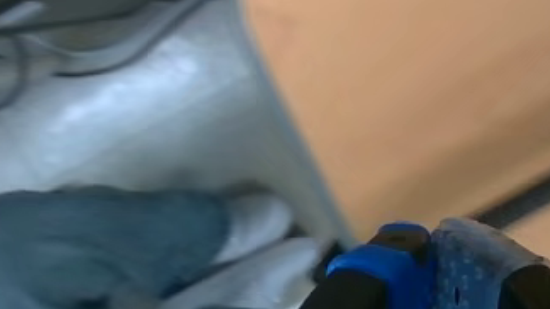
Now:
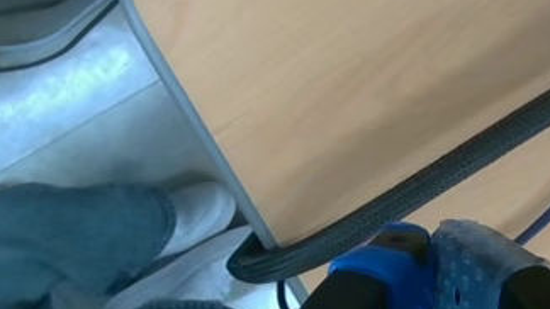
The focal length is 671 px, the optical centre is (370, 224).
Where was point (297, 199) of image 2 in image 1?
[385, 214]
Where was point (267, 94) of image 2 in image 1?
[364, 110]
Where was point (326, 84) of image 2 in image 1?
[423, 103]
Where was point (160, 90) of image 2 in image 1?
[227, 102]
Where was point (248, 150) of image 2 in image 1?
[341, 163]
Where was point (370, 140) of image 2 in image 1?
[462, 159]
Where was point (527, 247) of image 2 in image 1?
out of view
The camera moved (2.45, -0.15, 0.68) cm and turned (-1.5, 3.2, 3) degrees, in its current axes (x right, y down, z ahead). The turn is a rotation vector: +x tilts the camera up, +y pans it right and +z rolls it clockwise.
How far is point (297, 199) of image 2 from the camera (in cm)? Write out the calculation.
Match in image 1: (385, 214)
Lens distortion: small
Corrected for the turn = (385, 214) rotated by (1.5, -3.2, -3) degrees = (347, 197)
Disparity in x = 347 − 297 = 50 px
Pixels from centre = 347 − 370 = -23 px
Depth = (focal length × move right − pixels from centre × move ahead) ÷ disparity = (671 × 2.45 − (-23) × 0.68) ÷ 50 = (1643.95 − (-15.64)) ÷ 50 = 1659.59 ÷ 50 = 33.2 cm
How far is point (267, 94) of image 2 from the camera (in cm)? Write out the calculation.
Match in image 1: (364, 110)
Lens distortion: small
Corrected for the turn = (364, 110) rotated by (1.5, -3.2, -3) degrees = (320, 93)
Disparity in x = 320 − 267 = 53 px
Pixels from centre = 320 − 370 = -50 px
Depth = (focal length × move right − pixels from centre × move ahead) ÷ disparity = (671 × 2.45 − (-50) × 0.68) ÷ 53 = (1643.95 − (-34)) ÷ 53 = 1677.95 ÷ 53 = 31.7 cm
